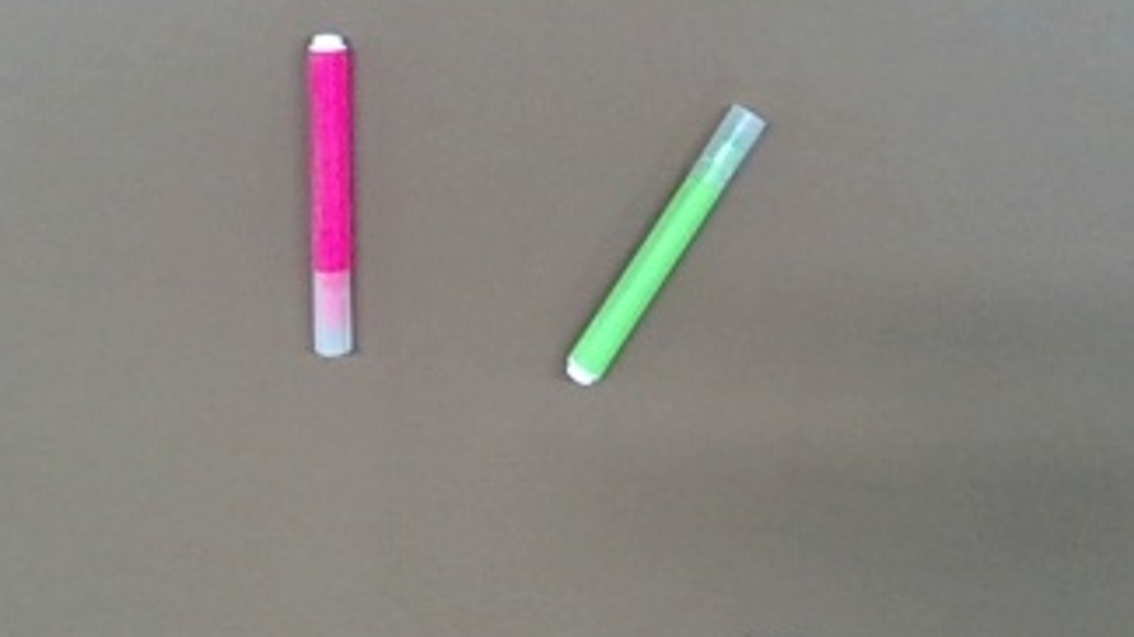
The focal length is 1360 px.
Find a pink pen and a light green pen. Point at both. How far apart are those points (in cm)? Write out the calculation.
Pink pen: at (323, 54), depth ≈ 54.8 cm
Light green pen: at (698, 194), depth ≈ 55.4 cm
Difference across the image ≈ 16.2 cm
Depth difference = 55.4 - 54.8 = 0.6 cm
Distance = √(difference across the image² + depth difference²) = √(16.2² + 0.6²) = 16.2 cm
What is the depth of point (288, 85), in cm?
56.0
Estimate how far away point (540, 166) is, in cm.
56.4
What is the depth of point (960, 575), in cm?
58.8
